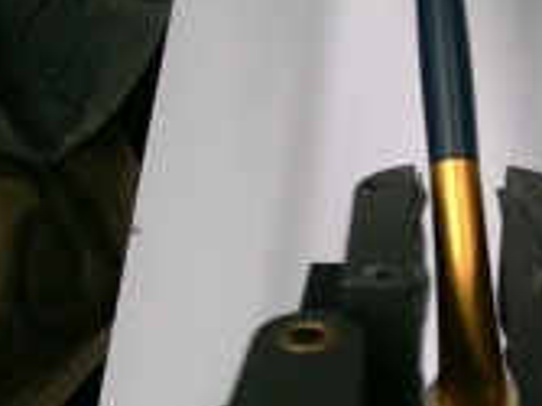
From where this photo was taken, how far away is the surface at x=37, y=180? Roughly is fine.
Estimated at 33 centimeters.
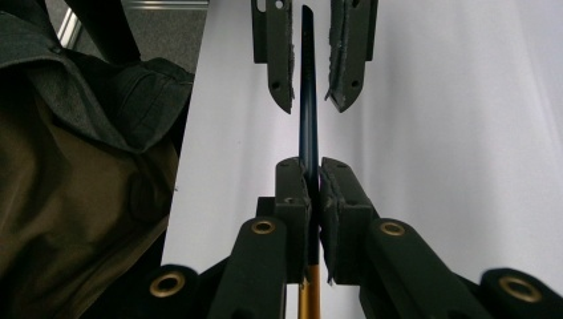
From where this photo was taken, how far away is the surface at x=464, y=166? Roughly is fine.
Estimated at 21 centimeters.
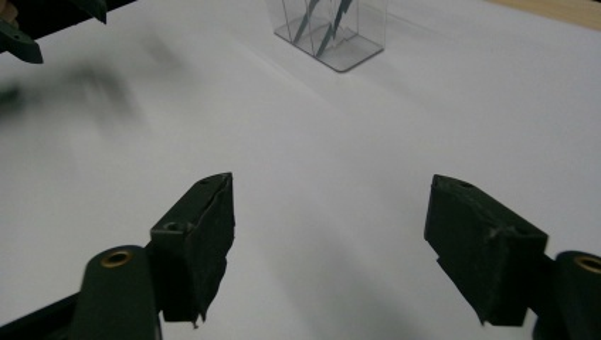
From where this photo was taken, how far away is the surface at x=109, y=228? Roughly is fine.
Estimated at 23 centimeters.
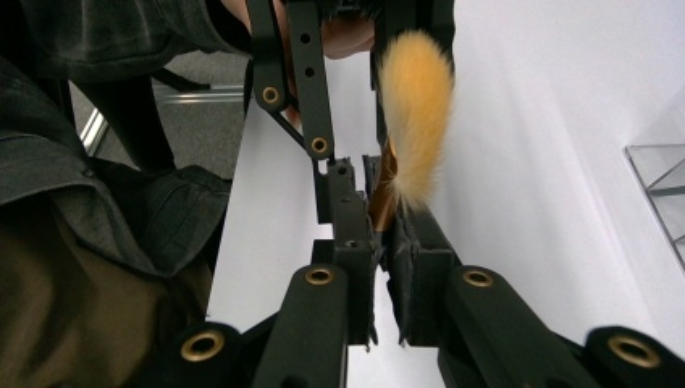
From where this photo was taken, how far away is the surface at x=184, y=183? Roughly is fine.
Estimated at 37 centimeters.
